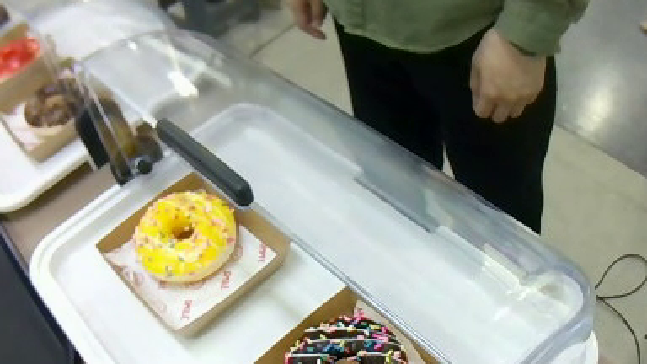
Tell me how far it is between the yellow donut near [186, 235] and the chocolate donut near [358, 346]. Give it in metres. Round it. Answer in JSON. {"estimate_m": 0.20}
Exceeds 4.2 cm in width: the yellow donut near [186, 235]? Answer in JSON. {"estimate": true}
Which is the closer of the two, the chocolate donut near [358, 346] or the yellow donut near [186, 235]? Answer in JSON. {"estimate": "chocolate donut"}
